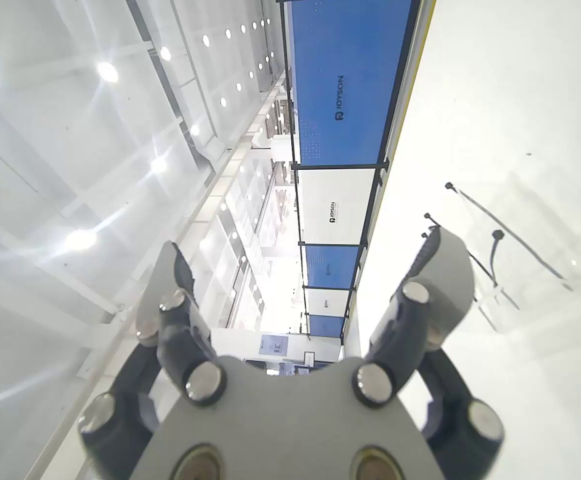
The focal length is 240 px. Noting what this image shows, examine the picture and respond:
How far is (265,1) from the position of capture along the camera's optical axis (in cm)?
755.2

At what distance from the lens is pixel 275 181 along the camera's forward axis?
7893mm

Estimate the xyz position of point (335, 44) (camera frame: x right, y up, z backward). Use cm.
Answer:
(39.6, 166.4, -181.8)

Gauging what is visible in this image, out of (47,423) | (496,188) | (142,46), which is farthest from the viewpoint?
(142,46)

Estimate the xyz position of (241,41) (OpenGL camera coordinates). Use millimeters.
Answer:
(-1546, 6470, -7004)

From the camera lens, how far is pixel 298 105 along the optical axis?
86.96 inches

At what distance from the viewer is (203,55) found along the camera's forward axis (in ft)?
18.719

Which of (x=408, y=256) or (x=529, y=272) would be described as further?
(x=408, y=256)

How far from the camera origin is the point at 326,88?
2.064 meters

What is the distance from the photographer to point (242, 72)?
24.337 feet

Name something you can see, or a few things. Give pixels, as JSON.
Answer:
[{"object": "zip ties", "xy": [493, 251]}, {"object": "shallow clear tray", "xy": [489, 318]}]

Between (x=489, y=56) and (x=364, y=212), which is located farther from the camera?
(x=364, y=212)

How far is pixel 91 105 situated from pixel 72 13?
1268 mm

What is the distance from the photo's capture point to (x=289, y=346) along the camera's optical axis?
5.551m

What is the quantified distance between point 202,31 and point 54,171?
504.0 centimetres

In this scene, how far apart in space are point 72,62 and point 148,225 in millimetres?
2934

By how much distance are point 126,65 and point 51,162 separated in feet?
7.619

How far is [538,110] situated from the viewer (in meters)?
0.148
